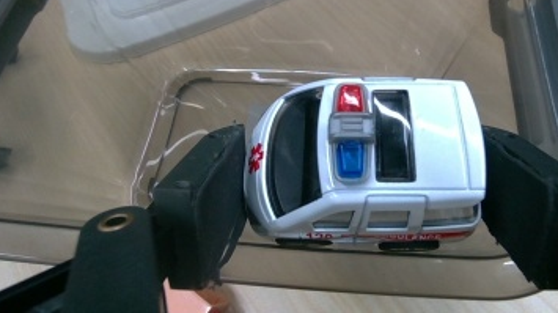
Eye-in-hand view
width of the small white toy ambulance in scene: 4.0 centimeters
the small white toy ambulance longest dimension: 5.7 centimeters
